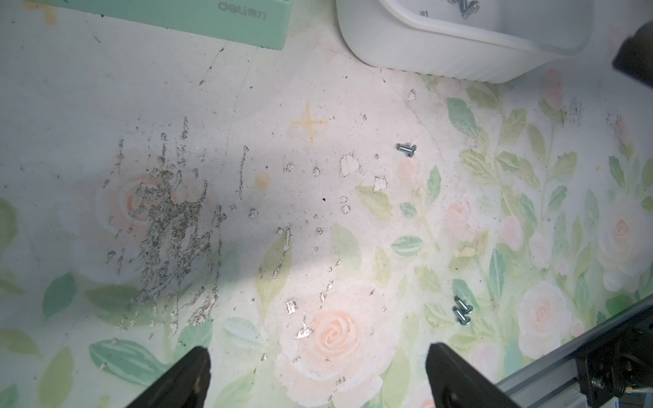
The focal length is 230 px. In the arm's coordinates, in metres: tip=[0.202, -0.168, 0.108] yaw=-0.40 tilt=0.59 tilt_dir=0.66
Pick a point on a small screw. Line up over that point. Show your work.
Small screw: at (404, 148)
Where the gripper would land: (283, 285)
Offset right in the image ≈ 0.116 m
Offset up in the image ≈ 0.116 m
Image right, in the arm's axes = (cos(yaw), sin(yaw)) = (cos(-0.40), sin(-0.40)) = (0.921, -0.389)
Image up, in the arm's axes = (-sin(yaw), cos(yaw)) = (0.389, 0.921)
Move = offset right × image right + offset up × image up = 0.116 × (0.921, -0.389) + 0.116 × (0.389, 0.921) = (0.152, 0.062) m
Goal = tip + move = (0.202, -0.168) + (0.152, 0.062) = (0.354, -0.106) m
Length of the move = √(0.152² + 0.062²) = 0.164 m
Lined up before the move (within 0.02 m)? 0.164 ≥ 0.02, so no
